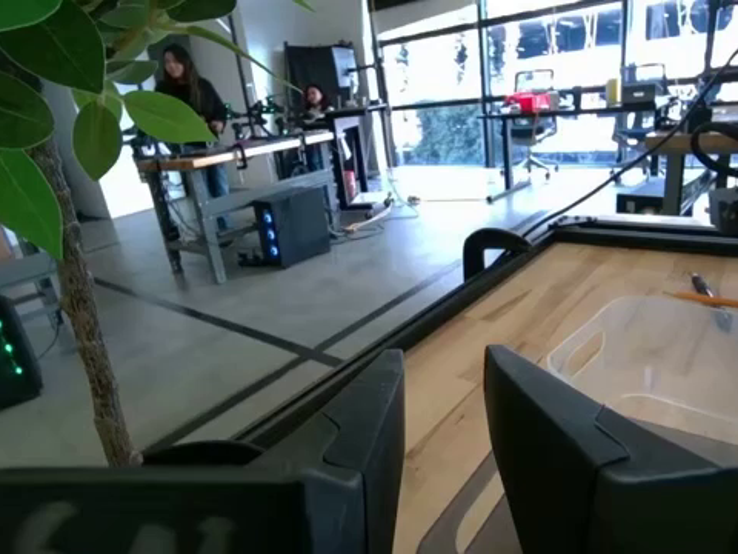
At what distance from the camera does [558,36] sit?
13.076 feet

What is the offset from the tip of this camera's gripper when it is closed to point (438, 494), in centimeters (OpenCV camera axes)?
(3.1, 12.6, 22.2)

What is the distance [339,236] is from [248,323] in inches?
59.78

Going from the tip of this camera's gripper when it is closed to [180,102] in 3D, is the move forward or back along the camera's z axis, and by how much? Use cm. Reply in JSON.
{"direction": "forward", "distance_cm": 10.3}

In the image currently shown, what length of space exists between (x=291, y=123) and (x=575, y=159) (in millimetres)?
2339

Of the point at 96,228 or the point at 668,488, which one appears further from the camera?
the point at 96,228

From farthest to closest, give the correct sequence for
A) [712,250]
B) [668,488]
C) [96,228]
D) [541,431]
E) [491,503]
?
[96,228] → [712,250] → [491,503] → [541,431] → [668,488]

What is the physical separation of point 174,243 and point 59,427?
182.9cm

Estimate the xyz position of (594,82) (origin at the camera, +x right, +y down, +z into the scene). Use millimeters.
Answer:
(1825, -1575, 3936)

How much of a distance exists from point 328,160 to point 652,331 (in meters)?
3.708

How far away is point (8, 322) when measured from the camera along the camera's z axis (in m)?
2.365

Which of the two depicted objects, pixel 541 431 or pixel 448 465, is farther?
pixel 448 465

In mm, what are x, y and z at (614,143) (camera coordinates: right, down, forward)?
(1932, -1048, 3818)

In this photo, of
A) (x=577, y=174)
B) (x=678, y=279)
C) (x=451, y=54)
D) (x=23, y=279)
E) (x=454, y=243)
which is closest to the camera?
(x=678, y=279)

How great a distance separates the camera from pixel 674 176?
1.756 metres

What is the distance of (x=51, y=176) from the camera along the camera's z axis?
6.26 inches

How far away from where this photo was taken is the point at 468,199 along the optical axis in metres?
4.637

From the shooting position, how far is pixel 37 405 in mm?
2290

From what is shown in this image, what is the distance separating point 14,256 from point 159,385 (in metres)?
1.501

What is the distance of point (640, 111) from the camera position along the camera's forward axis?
3.379 metres

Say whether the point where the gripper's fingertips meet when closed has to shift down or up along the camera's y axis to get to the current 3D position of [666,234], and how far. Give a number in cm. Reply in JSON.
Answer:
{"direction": "up", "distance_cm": 8.3}

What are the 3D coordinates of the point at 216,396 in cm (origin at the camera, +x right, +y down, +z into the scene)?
(-62.8, 49.2, 208.1)

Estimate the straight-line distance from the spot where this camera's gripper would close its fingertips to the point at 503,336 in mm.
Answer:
436

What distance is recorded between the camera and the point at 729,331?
1.523ft

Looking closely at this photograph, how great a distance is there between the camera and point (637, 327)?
50.1cm

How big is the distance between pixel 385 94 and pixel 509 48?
4.143 ft

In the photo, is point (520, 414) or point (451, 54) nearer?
point (520, 414)
